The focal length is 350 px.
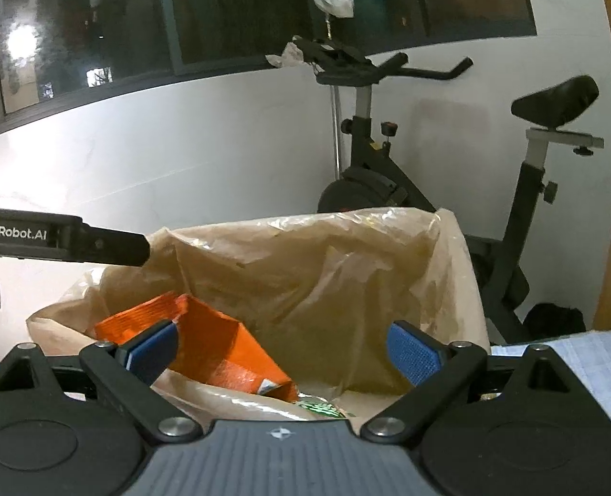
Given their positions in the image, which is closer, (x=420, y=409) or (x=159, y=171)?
(x=420, y=409)

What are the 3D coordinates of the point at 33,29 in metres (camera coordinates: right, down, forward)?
(-1.018, -0.827, 0.844)

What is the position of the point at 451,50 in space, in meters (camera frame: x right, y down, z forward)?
(0.519, -0.675, 1.013)

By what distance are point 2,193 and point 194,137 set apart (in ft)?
2.364

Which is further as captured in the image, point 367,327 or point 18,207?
point 18,207

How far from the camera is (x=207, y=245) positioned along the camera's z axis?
13.35 inches

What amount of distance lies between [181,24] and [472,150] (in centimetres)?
126.1

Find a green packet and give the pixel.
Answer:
[317, 406]

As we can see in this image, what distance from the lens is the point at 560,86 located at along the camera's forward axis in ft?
1.755

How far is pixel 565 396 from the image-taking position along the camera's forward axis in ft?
0.183

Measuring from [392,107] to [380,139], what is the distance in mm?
150

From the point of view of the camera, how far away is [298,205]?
1559 millimetres

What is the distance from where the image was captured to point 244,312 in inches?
13.91

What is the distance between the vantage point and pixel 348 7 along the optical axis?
1418mm

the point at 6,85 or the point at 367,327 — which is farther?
the point at 6,85

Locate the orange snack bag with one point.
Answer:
[212, 349]

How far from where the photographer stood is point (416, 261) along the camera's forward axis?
0.279 m

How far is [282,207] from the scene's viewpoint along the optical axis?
4.930ft

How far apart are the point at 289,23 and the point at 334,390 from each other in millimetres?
1725
